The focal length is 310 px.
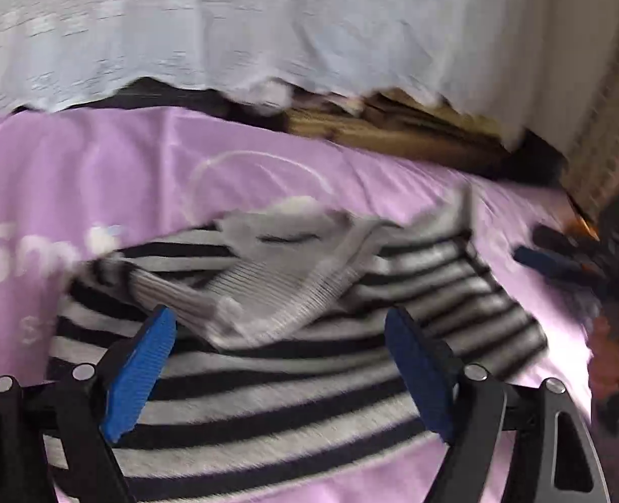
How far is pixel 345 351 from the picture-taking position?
19.8cm

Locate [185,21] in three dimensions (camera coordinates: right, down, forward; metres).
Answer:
(-0.182, -0.350, 0.351)

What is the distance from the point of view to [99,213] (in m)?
0.231

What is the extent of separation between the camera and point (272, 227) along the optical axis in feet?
0.964

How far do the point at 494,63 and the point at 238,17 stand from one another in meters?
0.578

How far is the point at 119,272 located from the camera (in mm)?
165

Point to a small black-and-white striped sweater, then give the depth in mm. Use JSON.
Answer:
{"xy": [293, 382], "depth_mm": 174}

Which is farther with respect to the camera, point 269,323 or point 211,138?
point 211,138

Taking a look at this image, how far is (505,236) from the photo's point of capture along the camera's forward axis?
1.378 feet

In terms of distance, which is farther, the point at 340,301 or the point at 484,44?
the point at 484,44

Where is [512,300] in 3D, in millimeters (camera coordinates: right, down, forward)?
(218, 55, 280)

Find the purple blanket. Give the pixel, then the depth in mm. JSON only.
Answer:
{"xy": [45, 180], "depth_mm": 217}

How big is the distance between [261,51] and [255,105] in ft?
0.325

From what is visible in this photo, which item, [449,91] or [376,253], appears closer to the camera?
[376,253]

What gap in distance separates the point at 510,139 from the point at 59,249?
1.007 m

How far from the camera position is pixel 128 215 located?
0.246m

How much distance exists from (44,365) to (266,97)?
19.56 inches

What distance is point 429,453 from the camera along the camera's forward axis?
0.168 meters

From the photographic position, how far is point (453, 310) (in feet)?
0.837
